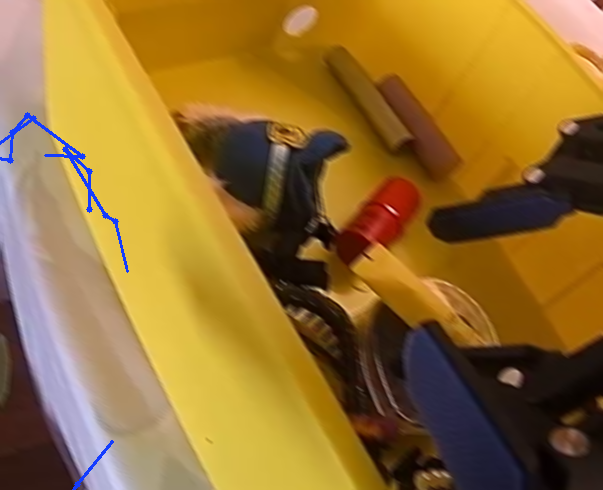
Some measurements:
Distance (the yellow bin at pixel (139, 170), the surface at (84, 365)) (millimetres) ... 106
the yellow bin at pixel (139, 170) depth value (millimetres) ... 153
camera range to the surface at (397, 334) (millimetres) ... 242
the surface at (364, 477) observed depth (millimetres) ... 110
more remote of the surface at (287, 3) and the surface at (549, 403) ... surface at (287, 3)
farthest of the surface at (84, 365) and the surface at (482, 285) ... surface at (482, 285)
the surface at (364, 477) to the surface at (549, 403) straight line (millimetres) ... 65
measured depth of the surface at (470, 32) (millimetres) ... 298
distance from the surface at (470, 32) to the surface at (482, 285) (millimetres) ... 146
